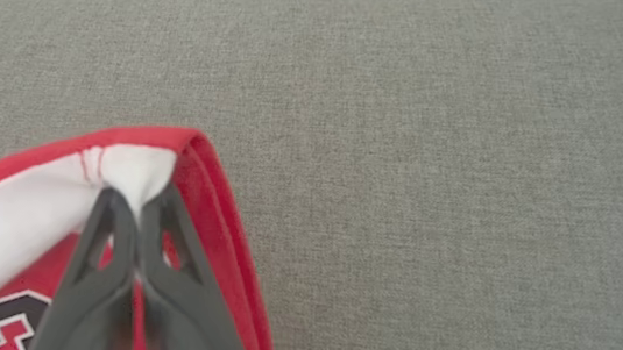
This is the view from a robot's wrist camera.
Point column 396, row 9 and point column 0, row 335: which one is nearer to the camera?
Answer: point column 0, row 335
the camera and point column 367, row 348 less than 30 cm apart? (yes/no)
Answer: Yes.
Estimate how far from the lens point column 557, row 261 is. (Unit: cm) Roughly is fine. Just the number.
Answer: 21
